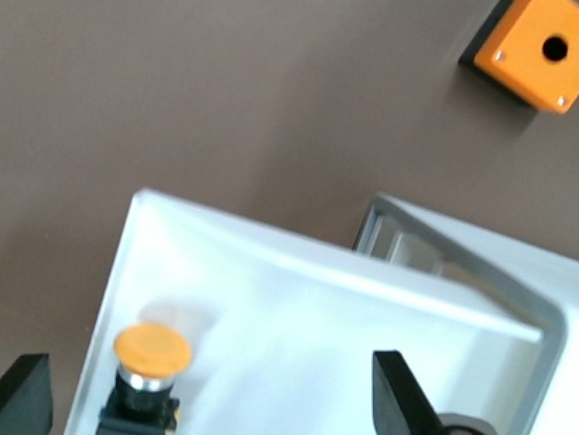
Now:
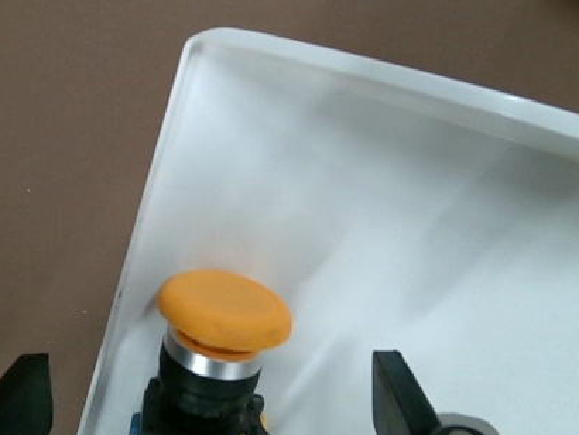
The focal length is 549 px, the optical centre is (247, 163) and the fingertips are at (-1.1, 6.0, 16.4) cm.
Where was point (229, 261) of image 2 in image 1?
[161, 319]
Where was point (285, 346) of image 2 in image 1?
[194, 369]
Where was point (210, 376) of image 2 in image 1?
[141, 388]
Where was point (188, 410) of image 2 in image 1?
[128, 406]
